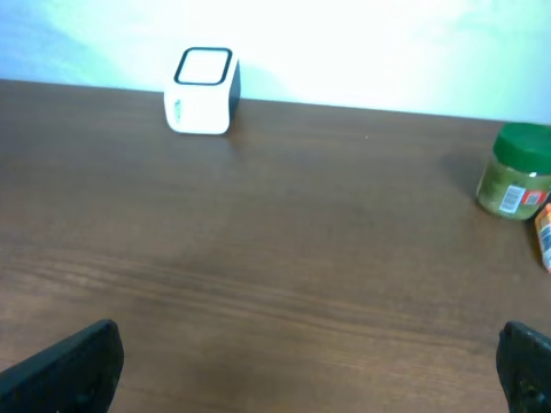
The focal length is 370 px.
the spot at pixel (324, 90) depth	60 centimetres
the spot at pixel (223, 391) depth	26 centimetres
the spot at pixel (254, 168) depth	47 centimetres
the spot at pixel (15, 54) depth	71 centimetres
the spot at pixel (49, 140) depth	55 centimetres
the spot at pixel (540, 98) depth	52 centimetres
